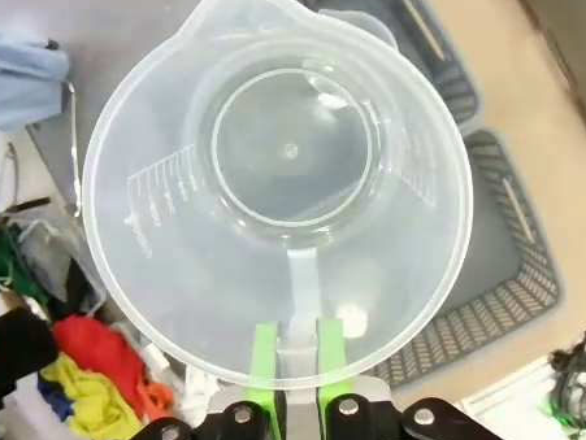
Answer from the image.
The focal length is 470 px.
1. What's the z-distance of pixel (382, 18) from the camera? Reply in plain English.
The camera is 544 millimeters from pixel (382, 18).
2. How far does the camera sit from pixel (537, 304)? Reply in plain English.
The camera is 485 millimeters from pixel (537, 304).
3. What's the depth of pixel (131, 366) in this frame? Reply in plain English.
I'd estimate 1478 millimeters.
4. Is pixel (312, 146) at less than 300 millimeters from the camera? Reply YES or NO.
YES.
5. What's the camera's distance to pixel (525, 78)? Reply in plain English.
I'd estimate 537 millimeters.
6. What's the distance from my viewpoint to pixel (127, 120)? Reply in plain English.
About 110 millimeters from the camera.
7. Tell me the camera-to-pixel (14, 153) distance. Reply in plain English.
About 1655 millimeters.
